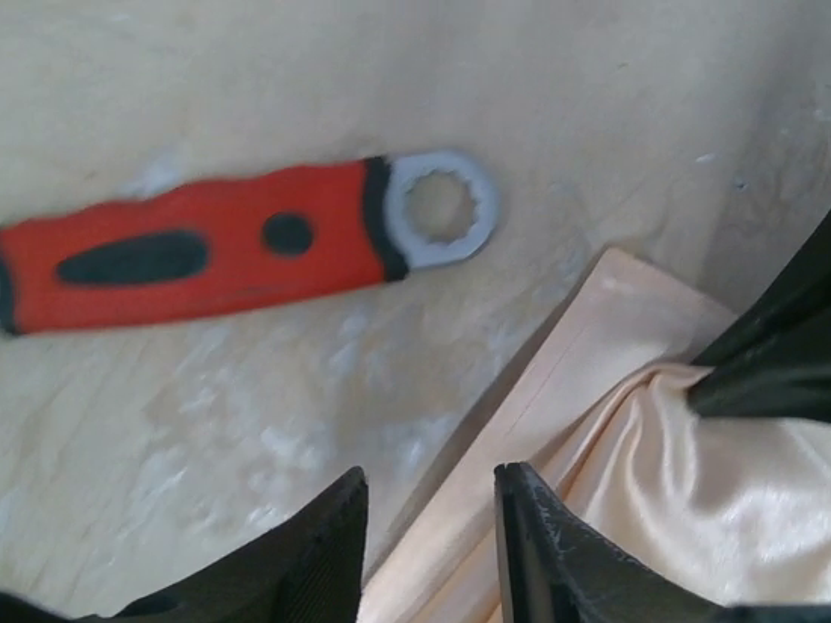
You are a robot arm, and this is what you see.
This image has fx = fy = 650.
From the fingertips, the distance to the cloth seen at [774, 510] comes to 10.8 cm.
